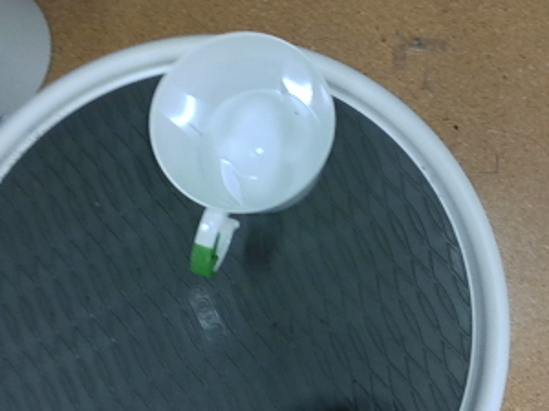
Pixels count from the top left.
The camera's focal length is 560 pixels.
Q: Depth reading at pixel (81, 97)? A rough figure will do.
A: Around 12 inches.
Q: Find the depth of pixel (28, 53). A rough figure will do.
A: Looks like 19 inches.
Q: Order pixel (430, 349) and pixel (372, 68) by distance to the camera: which is closest?
A: Pixel (430, 349) is closest.
Q: Does pixel (330, 52) lie farther from the camera than pixel (480, 291)? True or false?
A: True
Q: How much distance separates the camera from pixel (92, 94)? A rough figure will do.
A: Looks like 12 inches.
Q: dist pixel (372, 68) to pixel (92, 94)? A rough figure will do.
A: About 10 inches apart.
Q: What distance is there between pixel (330, 52) and pixel (480, 291)? A rough figure will do.
A: Best guess: 11 inches.
